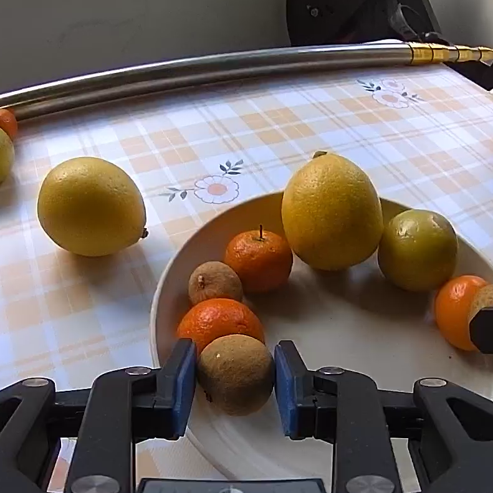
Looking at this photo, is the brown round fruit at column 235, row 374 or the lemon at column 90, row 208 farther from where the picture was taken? lemon
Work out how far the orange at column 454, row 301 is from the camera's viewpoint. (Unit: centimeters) 22.1
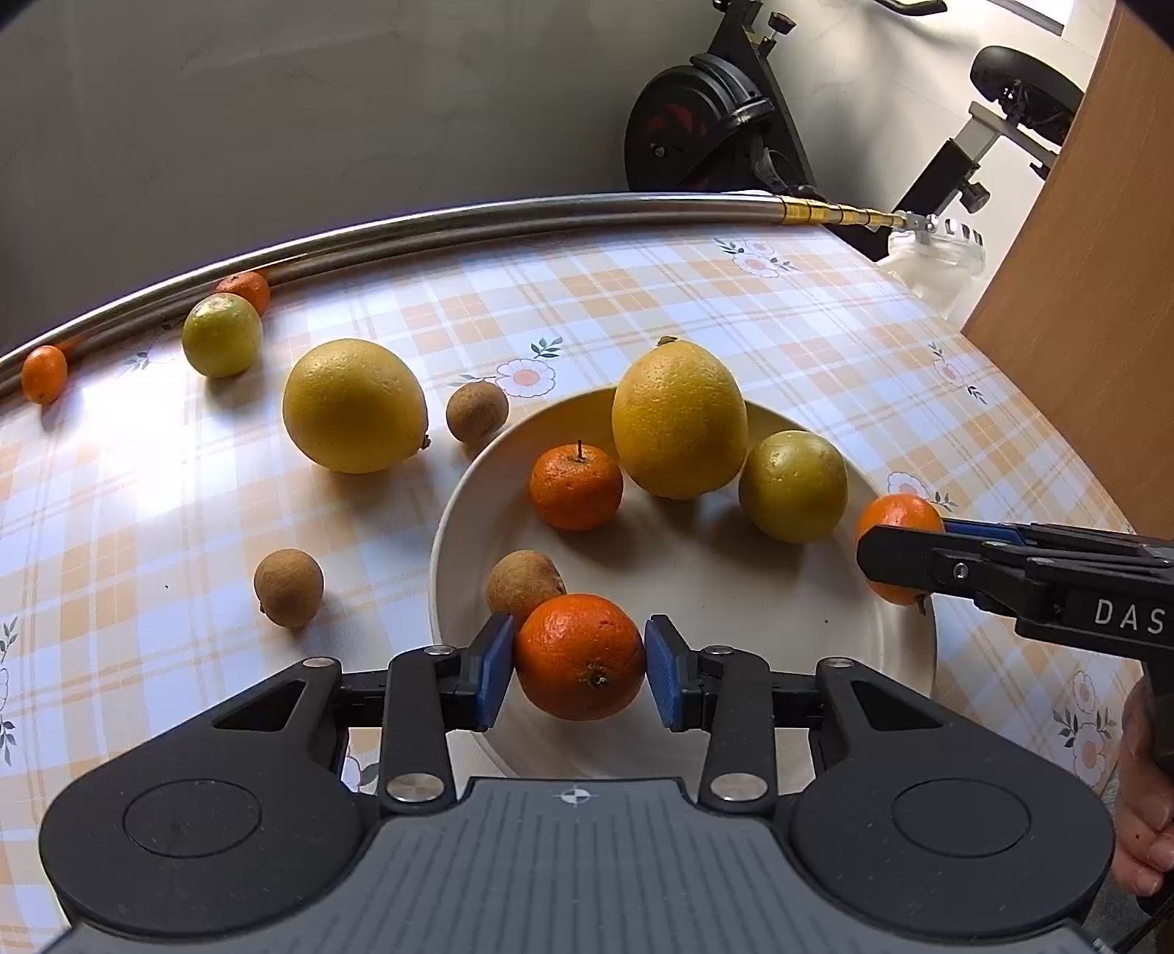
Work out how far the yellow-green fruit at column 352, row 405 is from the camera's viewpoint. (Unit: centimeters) 19.3
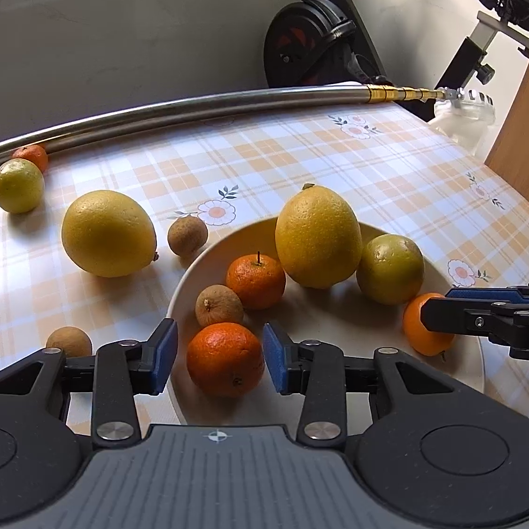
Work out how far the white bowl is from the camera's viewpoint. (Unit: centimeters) 21.6
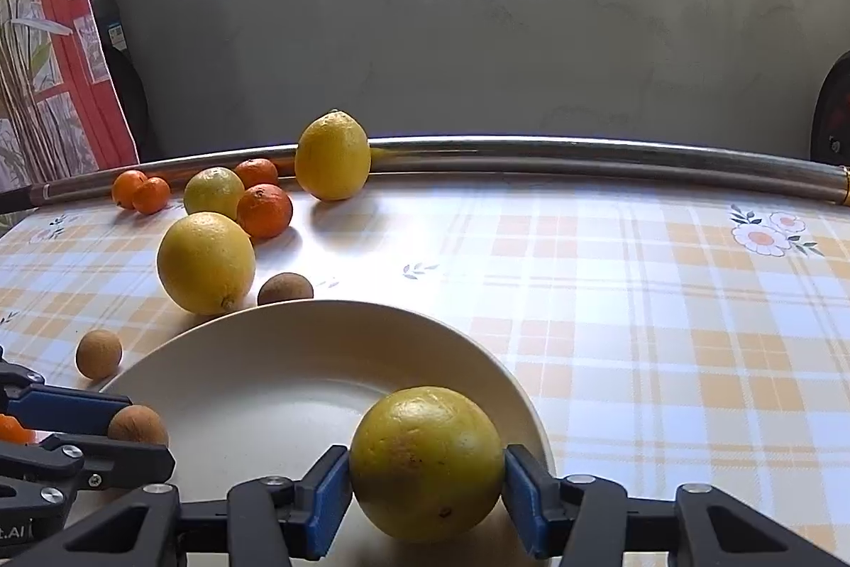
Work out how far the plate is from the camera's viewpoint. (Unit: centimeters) 22.8
